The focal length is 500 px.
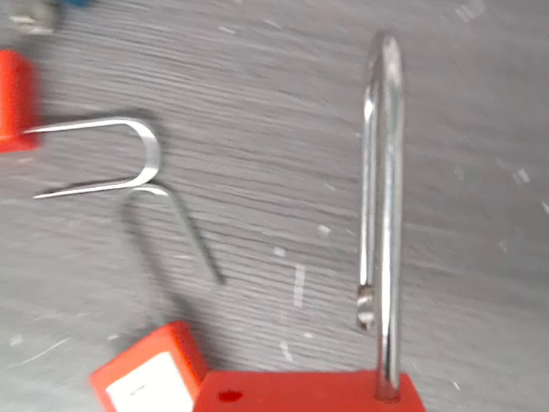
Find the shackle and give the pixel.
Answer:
(383, 220)

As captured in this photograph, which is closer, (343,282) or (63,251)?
(343,282)

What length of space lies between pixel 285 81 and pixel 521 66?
0.339 feet

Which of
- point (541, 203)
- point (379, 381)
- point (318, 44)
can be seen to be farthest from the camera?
point (318, 44)

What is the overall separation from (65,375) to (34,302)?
34 mm

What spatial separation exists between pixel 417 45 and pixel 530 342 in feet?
0.420

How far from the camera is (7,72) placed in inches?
8.82

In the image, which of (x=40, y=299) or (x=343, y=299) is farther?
(x=40, y=299)

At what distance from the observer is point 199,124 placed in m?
0.228

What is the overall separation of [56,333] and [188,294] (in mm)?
62

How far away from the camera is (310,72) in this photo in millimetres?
223

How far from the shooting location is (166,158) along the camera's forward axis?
0.752 ft

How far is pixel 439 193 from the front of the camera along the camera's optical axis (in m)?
0.209

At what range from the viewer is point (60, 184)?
236mm

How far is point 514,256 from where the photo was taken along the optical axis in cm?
20.2

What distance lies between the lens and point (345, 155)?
0.711ft

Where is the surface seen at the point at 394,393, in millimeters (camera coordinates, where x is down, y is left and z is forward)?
(30, -20, 82)

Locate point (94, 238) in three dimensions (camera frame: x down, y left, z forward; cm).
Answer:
(1.4, 8.0, 23.1)
